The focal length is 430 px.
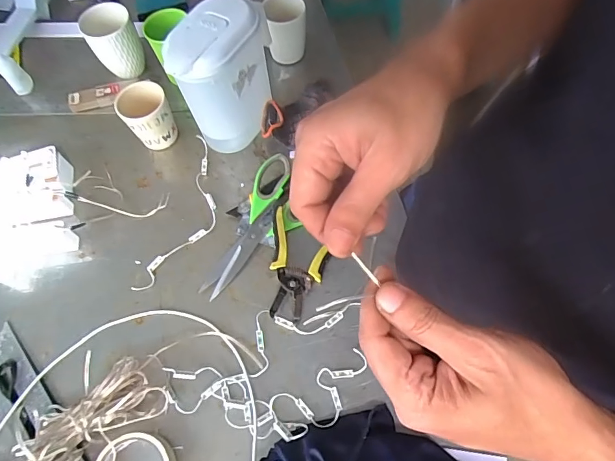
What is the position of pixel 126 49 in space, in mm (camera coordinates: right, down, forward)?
(-309, -308, 726)

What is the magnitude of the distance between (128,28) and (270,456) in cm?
68.1

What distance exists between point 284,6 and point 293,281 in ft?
1.51

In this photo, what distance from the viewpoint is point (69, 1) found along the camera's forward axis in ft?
3.01

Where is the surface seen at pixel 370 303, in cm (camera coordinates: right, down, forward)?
(3.5, 4.1, 23.9)

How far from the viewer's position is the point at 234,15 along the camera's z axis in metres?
0.55

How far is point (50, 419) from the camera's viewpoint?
501 mm

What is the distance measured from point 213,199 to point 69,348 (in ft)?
0.91

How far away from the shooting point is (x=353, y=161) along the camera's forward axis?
239 mm

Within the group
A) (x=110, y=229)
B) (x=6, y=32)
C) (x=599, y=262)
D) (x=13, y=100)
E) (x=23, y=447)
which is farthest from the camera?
(x=6, y=32)

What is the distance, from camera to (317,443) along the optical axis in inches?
18.00

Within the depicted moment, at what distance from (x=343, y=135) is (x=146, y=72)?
688 mm

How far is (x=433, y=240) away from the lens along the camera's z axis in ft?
1.24

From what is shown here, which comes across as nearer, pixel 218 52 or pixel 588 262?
pixel 588 262

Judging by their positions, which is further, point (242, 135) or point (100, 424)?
point (242, 135)

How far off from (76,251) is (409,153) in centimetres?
56.6

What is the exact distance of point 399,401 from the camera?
22.0 cm

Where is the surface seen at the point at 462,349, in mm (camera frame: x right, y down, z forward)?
(78, 59, 214)

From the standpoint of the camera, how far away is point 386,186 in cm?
23.3

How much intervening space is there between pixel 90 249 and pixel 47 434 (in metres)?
0.25

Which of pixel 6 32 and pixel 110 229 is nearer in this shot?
pixel 110 229

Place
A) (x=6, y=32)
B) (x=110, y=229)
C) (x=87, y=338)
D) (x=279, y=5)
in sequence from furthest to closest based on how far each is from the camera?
1. (x=6, y=32)
2. (x=279, y=5)
3. (x=110, y=229)
4. (x=87, y=338)

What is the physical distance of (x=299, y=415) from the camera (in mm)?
508
